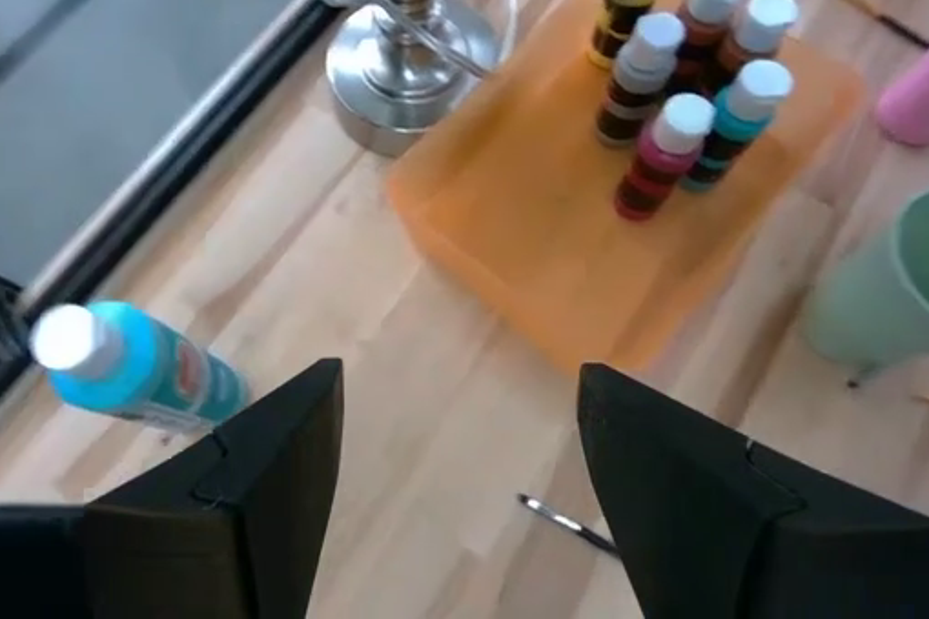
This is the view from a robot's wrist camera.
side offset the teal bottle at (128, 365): 5.2in to the left.
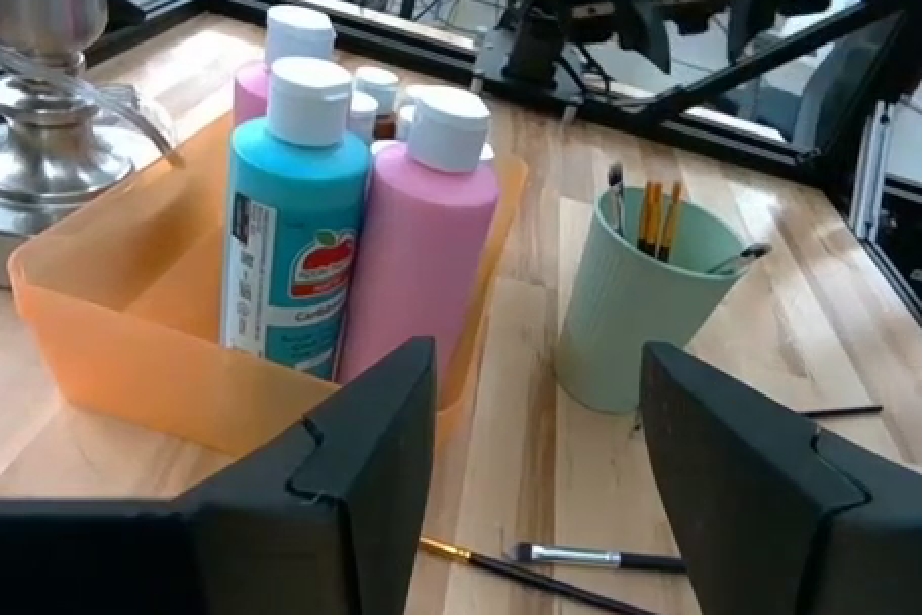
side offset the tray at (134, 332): 5.6in to the left.
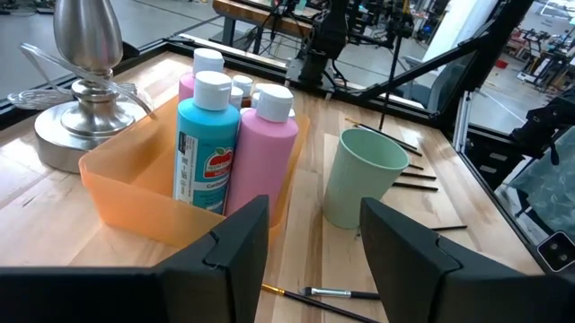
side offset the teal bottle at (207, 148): 3.0in to the left.
